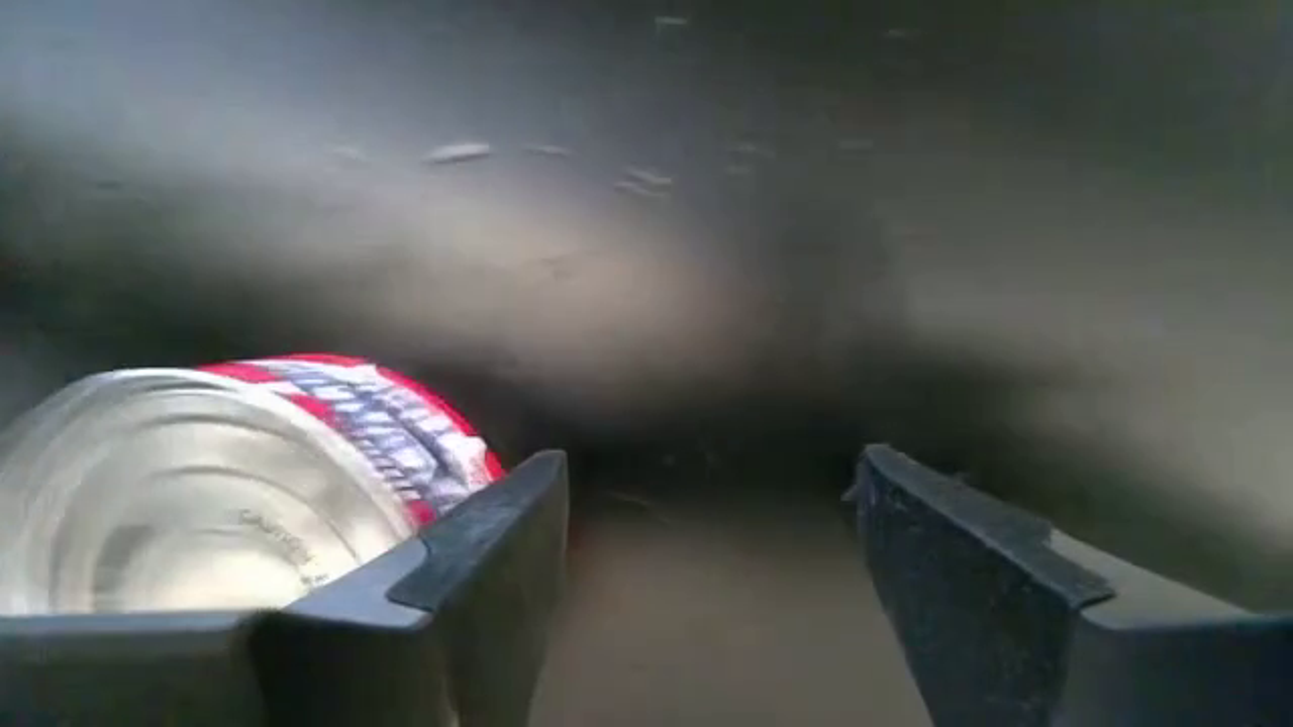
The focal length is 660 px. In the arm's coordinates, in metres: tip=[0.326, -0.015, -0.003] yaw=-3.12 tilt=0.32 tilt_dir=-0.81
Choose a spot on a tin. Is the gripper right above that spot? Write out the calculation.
Tin: at (223, 485)
Where the gripper would land: (727, 458)
Offset right in the picture ~ -0.071 m
Offset up in the picture ~ 0.002 m
Picture right, in the arm's axes = (cos(yaw), sin(yaw)) = (cos(-3.12), sin(-3.12)) = (-1.000, -0.022)
Picture up, in the arm's axes = (-sin(yaw), cos(yaw)) = (0.022, -1.000)
Move = offset right * picture right + offset up * picture up = -0.071 * (-1.000, -0.022) + 0.002 * (0.022, -1.000) = (0.071, 0.000) m
Goal = tip + move = (0.326, -0.015) + (0.071, 0.000) = (0.397, -0.015) m
Distance to move = sqrt(0.071**2 + 0.000**2) = 0.071 m
Lined up (within 0.02 m)? 0.071 >= 0.02, so no
